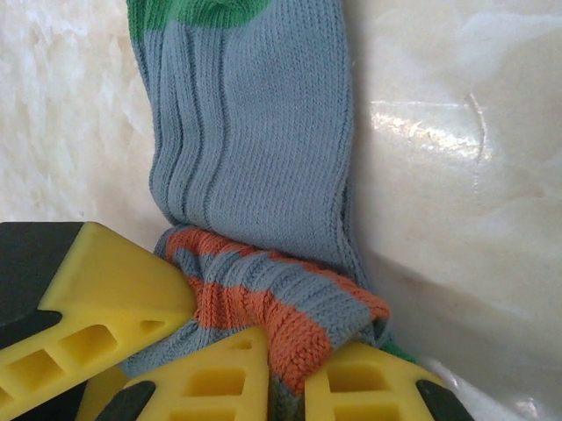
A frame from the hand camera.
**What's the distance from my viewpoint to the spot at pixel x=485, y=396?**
8.9 centimeters

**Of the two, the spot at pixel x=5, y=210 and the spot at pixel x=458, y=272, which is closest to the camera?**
the spot at pixel x=458, y=272

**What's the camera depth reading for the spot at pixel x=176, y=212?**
12.9 centimeters

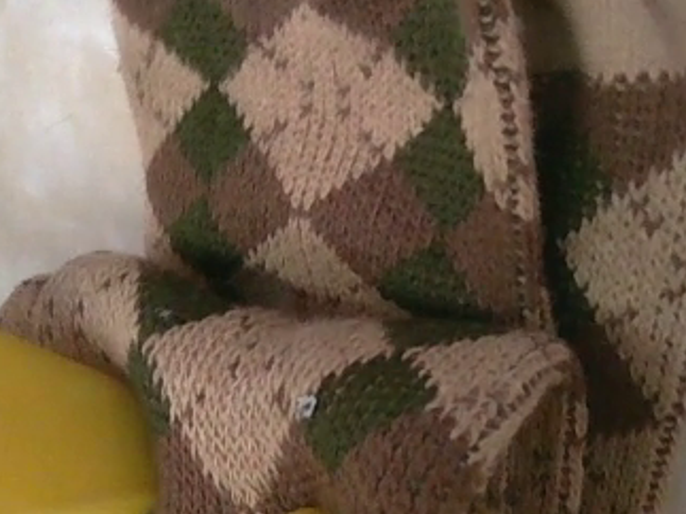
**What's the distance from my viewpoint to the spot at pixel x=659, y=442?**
9.1 centimeters

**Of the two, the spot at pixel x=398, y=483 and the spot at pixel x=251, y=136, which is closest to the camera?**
the spot at pixel x=398, y=483

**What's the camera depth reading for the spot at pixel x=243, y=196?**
11.3 centimeters

